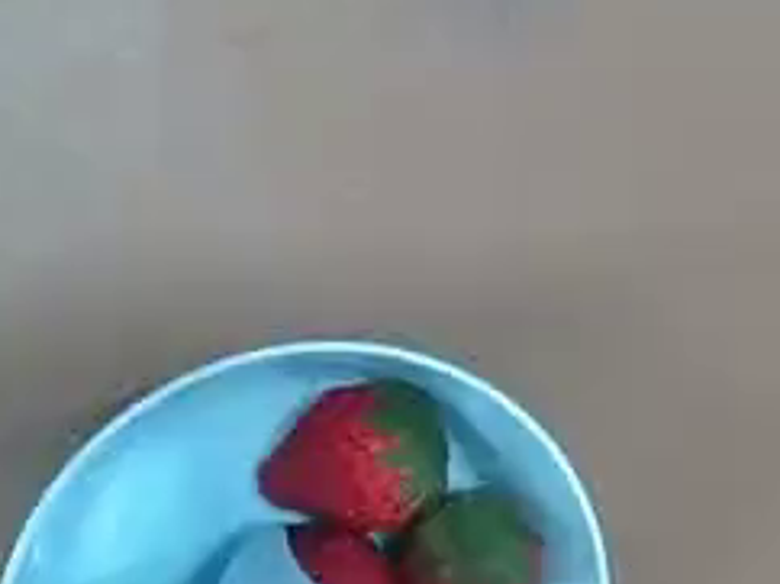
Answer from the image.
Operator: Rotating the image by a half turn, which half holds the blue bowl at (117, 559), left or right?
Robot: Right
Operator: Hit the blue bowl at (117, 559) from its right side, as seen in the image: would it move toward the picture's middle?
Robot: No
